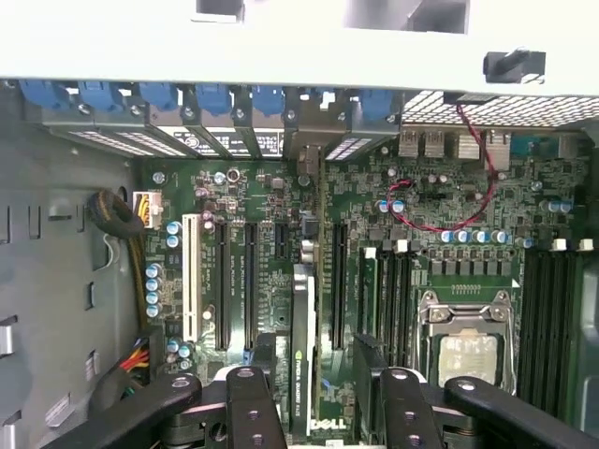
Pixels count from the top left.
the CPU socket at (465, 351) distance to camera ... 26.6 cm
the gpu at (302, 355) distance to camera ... 19.2 cm
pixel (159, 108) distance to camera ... 13.9 cm
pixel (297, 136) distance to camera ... 16.0 cm
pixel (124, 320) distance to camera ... 23.9 cm
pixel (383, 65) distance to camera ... 10.8 cm
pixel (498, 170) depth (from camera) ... 23.9 cm
